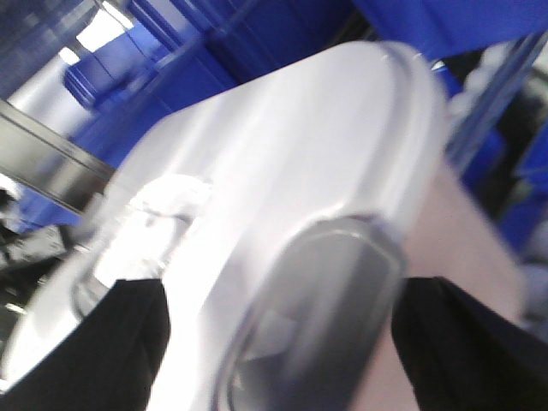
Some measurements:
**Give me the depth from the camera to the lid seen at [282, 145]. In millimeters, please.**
196mm.

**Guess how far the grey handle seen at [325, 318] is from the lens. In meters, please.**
0.116m.

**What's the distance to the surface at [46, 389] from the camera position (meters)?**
0.068m.

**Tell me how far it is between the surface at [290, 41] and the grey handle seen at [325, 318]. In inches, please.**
26.8in.

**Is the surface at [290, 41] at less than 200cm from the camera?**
Yes.

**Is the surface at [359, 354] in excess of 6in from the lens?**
No.

